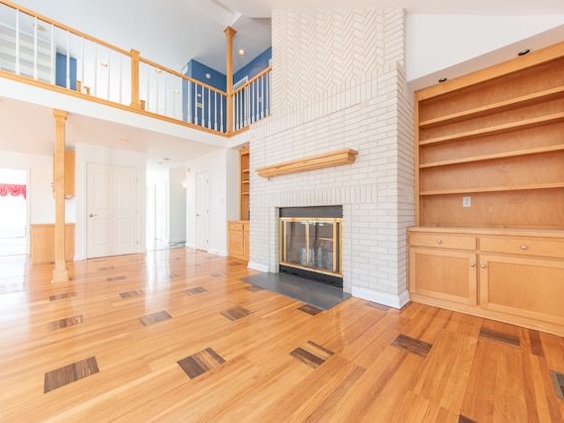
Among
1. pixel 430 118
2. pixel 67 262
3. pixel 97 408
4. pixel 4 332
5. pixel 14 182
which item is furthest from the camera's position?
pixel 14 182

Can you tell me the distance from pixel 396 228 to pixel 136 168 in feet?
18.9

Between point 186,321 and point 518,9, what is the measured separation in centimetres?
376

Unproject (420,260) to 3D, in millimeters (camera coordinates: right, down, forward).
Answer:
(1456, 509, 2484)

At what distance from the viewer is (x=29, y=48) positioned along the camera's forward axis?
19.3 feet

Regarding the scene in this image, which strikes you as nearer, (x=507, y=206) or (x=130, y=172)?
(x=507, y=206)

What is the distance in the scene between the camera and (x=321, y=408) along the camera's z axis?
1152 millimetres

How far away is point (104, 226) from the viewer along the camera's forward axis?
5.33 meters

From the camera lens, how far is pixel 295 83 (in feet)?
11.4

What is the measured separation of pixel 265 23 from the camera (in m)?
5.09

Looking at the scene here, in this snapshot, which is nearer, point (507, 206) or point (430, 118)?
point (507, 206)

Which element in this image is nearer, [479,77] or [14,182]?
[479,77]

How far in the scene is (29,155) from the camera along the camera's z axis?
5.85 metres

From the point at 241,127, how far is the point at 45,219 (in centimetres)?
530

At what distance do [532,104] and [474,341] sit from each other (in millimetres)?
2300

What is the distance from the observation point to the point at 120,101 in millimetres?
4087

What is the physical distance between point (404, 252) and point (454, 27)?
88.0 inches

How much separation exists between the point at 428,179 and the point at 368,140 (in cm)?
95

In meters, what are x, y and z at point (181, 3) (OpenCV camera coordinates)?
(-1.92, -4.01, 4.71)

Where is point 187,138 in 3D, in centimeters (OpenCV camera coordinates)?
(-179, -140, 467)

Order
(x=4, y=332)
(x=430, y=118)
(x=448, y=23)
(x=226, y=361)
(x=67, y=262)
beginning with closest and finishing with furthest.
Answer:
1. (x=226, y=361)
2. (x=4, y=332)
3. (x=448, y=23)
4. (x=430, y=118)
5. (x=67, y=262)

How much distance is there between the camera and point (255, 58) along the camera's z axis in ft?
20.6

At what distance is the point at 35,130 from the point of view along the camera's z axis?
14.0 feet
